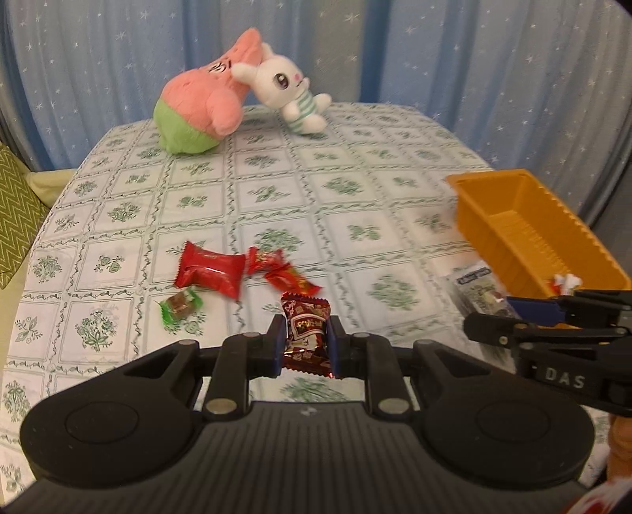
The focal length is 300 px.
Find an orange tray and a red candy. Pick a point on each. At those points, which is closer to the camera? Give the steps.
Orange tray: at (529, 238), depth ≈ 36.4 cm
Red candy: at (257, 261), depth ≈ 28.9 cm
Comparison: 28.9 < 36.4
Closer to the camera: red candy
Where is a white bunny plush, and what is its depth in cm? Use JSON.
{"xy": [277, 82], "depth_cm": 42.1}
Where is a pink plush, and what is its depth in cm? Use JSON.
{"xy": [205, 97], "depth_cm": 38.1}
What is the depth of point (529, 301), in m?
0.167
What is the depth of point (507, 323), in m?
0.143
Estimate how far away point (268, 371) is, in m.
0.096
